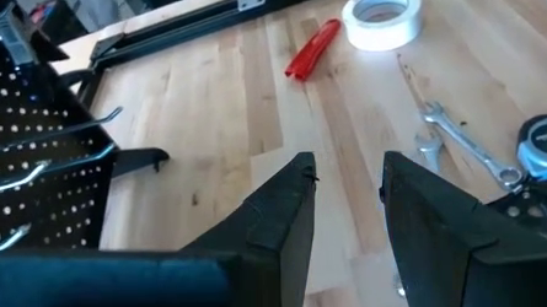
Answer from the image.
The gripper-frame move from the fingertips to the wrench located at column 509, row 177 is 17 cm to the right, 14 cm down and 23 cm forward.
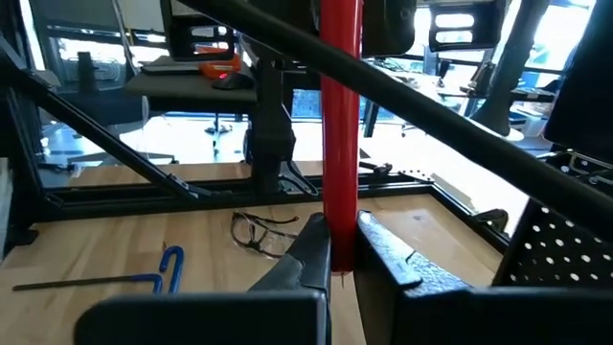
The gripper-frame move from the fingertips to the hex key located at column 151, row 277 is 22 cm to the left, 21 cm down and 22 cm forward.
